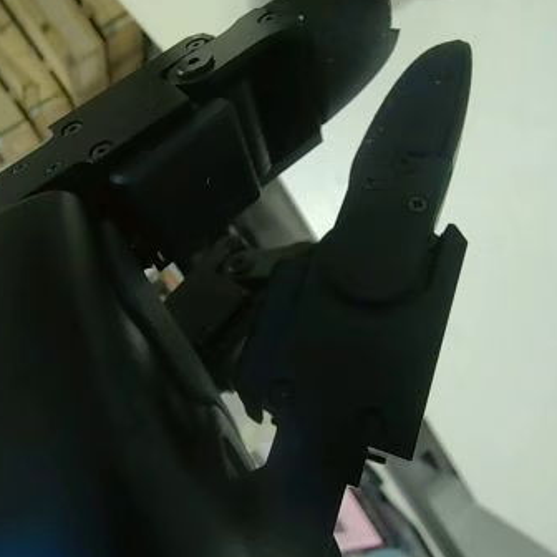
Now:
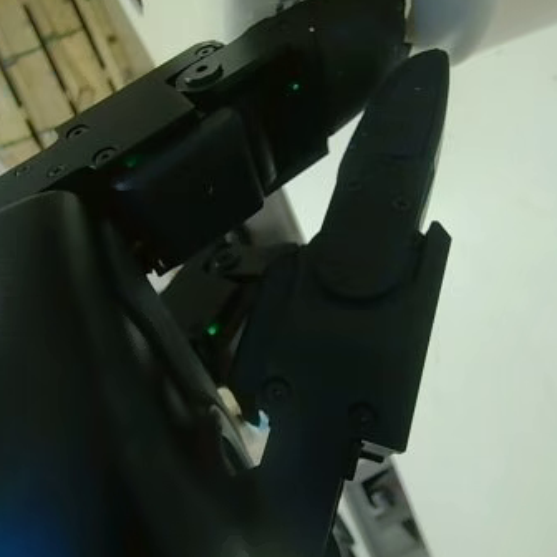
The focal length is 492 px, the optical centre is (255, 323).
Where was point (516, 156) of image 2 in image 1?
[505, 69]
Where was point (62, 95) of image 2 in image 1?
[6, 96]
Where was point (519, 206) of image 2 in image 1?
[514, 119]
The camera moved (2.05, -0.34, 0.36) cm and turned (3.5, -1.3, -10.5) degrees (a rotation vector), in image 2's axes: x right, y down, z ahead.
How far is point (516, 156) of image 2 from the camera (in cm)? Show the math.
In image 1: (505, 69)
Lens distortion: small
Corrected for the turn = (505, 69) rotated by (-3.5, 1.3, 10.5) degrees = (551, 152)
Disparity in x = 551 - 516 = 35 px
Pixels from centre = 551 - 255 = 296 px
Depth = (focal length · move right - pixels from centre · move ahead) / disparity = (492 · 2.05 - 296 · 0.36) / 35 = (1008.6 - 106.56) / 35 = 902.04 / 35 = 25.8 cm
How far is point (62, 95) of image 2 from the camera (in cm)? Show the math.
In image 1: (6, 96)
Lens distortion: small
Corrected for the turn = (6, 96) rotated by (-3.5, 1.3, 10.5) degrees = (67, 95)
Disparity in x = 67 - 62 = 5 px, too small to triangulate
Depth ≈ 234.8 cm
